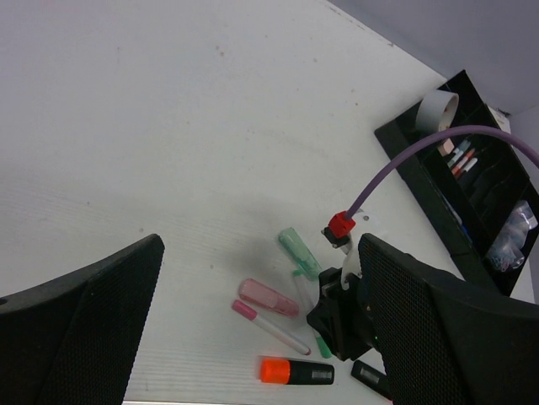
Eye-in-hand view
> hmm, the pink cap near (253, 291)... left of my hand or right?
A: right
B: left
B
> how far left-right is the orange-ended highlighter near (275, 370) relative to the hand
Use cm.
0.9cm to the right
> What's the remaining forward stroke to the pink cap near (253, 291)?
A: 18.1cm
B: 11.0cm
B
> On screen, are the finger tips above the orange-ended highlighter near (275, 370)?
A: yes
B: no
A
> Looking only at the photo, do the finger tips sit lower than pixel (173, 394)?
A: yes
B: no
B
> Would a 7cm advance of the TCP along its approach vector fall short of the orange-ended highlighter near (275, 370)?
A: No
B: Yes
A
